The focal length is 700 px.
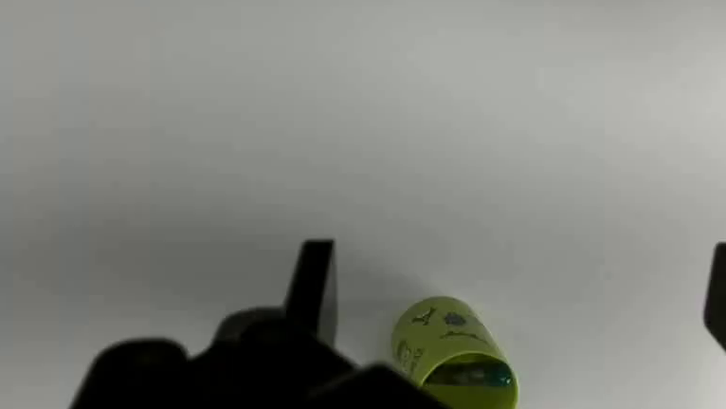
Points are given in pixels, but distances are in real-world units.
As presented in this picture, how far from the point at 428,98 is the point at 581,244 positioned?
197 mm

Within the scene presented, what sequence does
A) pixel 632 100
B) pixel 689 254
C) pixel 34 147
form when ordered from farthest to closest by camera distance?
pixel 689 254, pixel 632 100, pixel 34 147

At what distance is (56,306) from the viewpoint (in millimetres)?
563

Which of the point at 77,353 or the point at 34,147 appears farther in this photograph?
the point at 77,353

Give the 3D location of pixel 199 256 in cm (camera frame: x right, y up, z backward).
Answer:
(-13.1, -4.2, -56.8)

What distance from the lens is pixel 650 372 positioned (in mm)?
670

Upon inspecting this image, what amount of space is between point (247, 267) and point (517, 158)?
24.1 cm

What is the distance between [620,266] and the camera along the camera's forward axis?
2.058 feet

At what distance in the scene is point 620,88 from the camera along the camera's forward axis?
0.571 metres

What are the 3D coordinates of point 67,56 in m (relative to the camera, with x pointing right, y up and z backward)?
(-0.210, 0.106, -0.504)

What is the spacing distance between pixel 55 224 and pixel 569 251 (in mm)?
425

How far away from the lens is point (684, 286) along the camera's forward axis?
0.644 meters

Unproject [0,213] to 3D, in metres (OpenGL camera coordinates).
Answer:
(-0.270, -0.006, -0.534)

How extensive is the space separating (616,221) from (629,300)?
0.271ft

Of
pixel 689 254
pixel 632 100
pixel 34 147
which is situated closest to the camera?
pixel 34 147

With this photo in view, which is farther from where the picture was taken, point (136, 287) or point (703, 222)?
point (703, 222)

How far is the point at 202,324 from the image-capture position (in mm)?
587

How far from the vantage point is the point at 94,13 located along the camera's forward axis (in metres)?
0.496

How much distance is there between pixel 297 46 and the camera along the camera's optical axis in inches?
20.60

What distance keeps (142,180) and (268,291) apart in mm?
136

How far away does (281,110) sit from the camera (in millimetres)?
538

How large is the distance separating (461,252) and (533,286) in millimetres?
78

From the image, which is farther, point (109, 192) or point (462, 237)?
point (462, 237)
